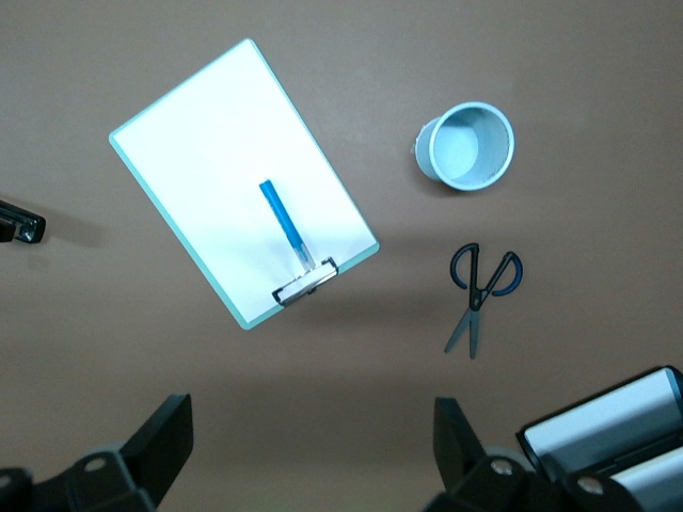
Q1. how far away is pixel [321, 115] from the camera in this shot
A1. 0.521 m.

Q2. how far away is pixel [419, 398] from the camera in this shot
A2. 0.595 m.

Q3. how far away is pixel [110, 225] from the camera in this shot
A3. 0.546 m.

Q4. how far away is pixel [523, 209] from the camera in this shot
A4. 0.543 m.

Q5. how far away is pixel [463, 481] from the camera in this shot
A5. 0.102 m.

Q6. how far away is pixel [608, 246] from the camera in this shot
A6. 0.553 m.

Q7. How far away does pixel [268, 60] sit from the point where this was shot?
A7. 0.508 m.

